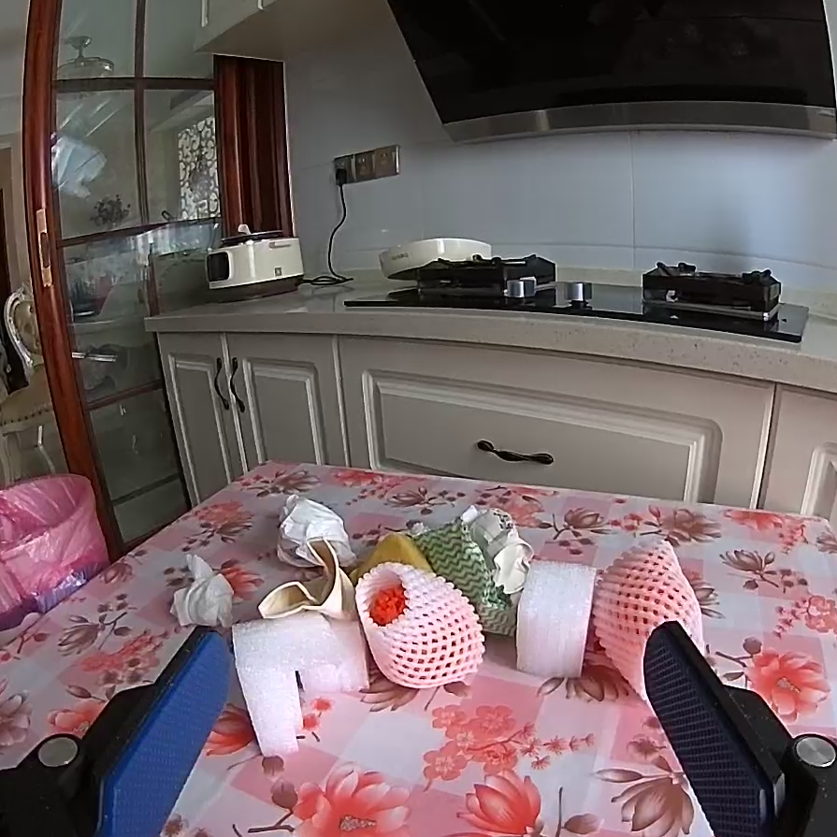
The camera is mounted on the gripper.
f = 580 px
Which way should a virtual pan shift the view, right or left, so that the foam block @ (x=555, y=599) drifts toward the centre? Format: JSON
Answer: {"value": "right"}
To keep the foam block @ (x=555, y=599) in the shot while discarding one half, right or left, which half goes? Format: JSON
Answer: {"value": "left"}
